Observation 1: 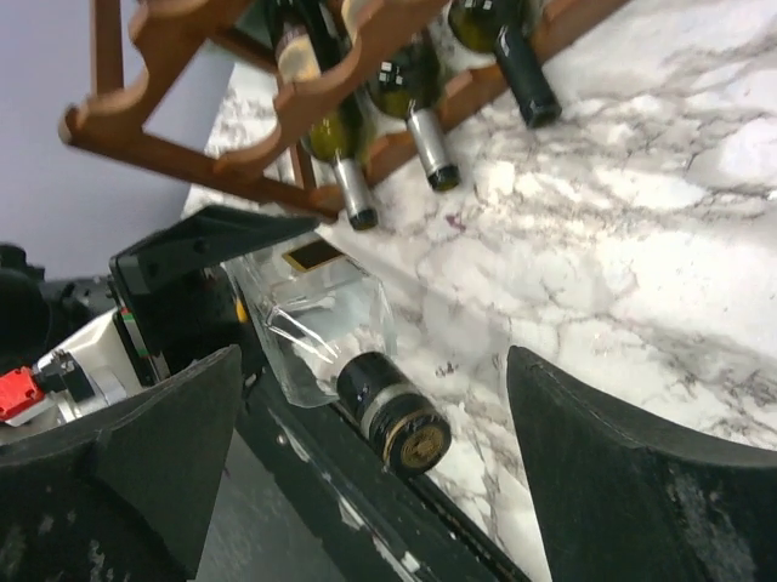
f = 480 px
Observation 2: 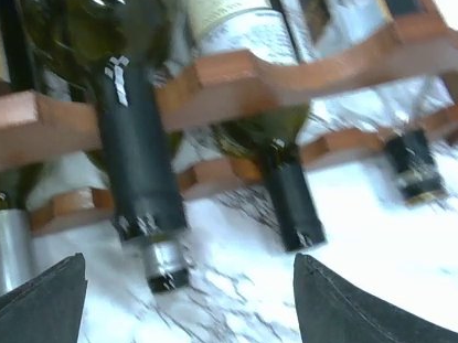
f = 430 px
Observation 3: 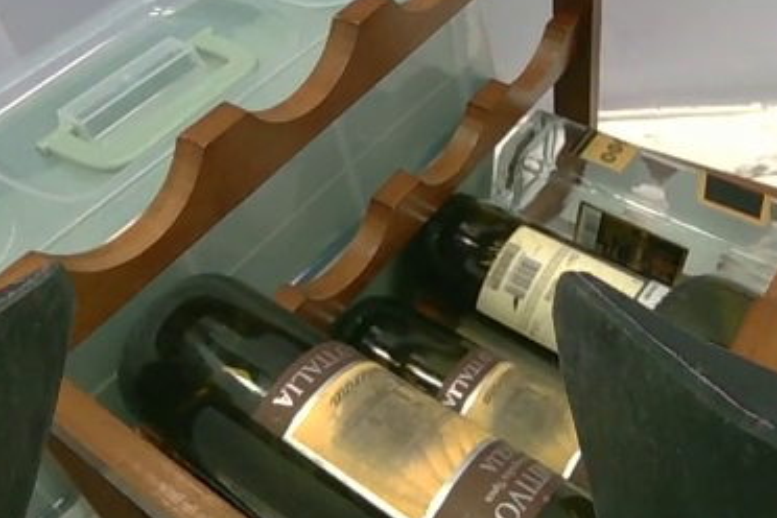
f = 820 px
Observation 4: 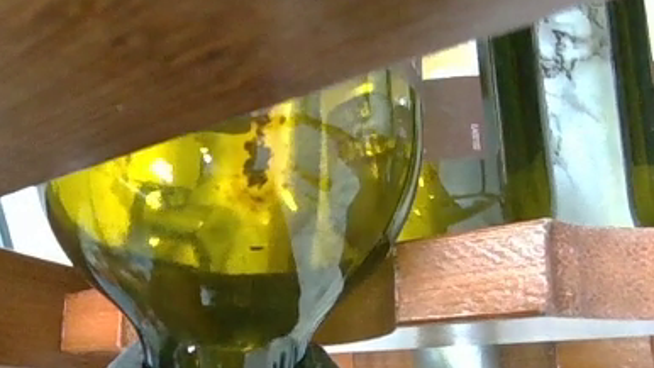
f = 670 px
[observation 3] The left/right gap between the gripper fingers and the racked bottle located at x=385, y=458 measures 2 centimetres right.
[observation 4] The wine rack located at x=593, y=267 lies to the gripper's right.
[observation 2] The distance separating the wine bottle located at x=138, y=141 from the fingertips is 6 centimetres.
